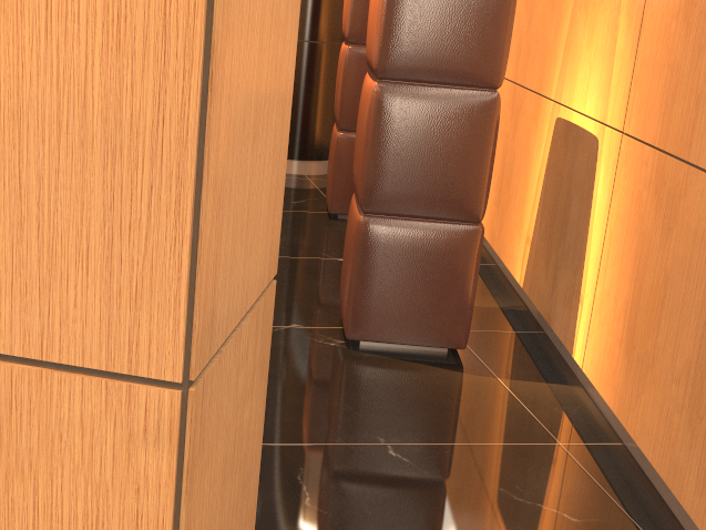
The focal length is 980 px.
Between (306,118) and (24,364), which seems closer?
(24,364)

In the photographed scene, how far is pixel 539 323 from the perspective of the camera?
4275 mm

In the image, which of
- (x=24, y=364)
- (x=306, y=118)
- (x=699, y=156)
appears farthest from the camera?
(x=306, y=118)

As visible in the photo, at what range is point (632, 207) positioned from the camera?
123 inches

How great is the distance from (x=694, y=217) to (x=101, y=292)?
6.85 ft

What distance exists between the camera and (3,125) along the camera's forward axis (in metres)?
0.89

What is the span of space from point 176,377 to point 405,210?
2.69 m

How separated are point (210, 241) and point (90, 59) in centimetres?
20

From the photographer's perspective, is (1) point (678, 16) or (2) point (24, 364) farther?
(1) point (678, 16)

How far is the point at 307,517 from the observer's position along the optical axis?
8.30 ft

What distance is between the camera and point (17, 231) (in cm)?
91

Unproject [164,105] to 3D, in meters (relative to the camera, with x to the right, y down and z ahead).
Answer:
(-0.17, -0.14, 0.86)

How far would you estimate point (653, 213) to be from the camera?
2950mm

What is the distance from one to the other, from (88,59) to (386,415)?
244 centimetres

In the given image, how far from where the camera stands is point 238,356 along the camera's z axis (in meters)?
1.14

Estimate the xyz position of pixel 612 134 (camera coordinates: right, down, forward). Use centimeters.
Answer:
(87, -44, 336)

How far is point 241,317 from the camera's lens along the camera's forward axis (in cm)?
112

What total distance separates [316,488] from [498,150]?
2817 mm

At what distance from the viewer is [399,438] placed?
3.04 m

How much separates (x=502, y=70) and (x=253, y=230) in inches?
98.9

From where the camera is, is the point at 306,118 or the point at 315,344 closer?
the point at 315,344

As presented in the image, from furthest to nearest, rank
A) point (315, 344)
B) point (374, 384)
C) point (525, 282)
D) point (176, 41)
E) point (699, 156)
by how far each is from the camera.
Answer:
point (525, 282), point (315, 344), point (374, 384), point (699, 156), point (176, 41)

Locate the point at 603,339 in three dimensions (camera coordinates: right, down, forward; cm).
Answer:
(82, 24, 329)
